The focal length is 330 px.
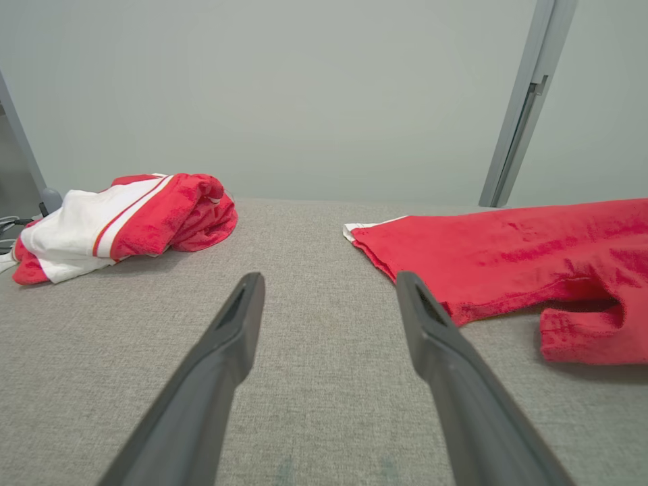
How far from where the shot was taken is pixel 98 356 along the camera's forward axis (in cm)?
20.7

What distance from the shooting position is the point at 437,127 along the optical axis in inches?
25.07

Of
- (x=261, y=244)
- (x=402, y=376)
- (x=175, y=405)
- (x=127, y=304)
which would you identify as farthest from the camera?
(x=261, y=244)

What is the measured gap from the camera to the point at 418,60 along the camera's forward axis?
0.58 metres

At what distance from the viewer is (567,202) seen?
0.70 metres

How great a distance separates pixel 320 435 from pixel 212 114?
64.0cm

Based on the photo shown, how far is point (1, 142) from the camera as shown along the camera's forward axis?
1856 millimetres

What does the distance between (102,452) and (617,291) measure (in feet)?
0.99

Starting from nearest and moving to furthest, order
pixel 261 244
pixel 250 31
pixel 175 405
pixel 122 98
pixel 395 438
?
pixel 175 405, pixel 395 438, pixel 261 244, pixel 250 31, pixel 122 98

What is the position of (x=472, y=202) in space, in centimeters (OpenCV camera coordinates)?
(32.4, -8.9, 70.8)

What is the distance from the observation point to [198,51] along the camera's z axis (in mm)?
601

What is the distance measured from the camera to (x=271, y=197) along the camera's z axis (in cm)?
73.7

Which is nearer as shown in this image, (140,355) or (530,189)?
(140,355)

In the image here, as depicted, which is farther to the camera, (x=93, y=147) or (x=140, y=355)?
(x=93, y=147)

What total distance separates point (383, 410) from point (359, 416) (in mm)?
14

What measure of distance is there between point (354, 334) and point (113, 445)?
0.14 meters

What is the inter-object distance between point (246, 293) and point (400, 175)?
2.124 ft

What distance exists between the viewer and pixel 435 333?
0.08 meters

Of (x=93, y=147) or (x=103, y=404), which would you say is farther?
(x=93, y=147)

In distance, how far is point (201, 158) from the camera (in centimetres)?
70.4

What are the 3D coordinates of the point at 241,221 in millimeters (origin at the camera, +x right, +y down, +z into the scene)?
(-90, -24, 369)

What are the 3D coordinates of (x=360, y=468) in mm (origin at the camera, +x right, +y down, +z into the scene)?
(17, 107, 150)

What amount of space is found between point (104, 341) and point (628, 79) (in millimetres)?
863
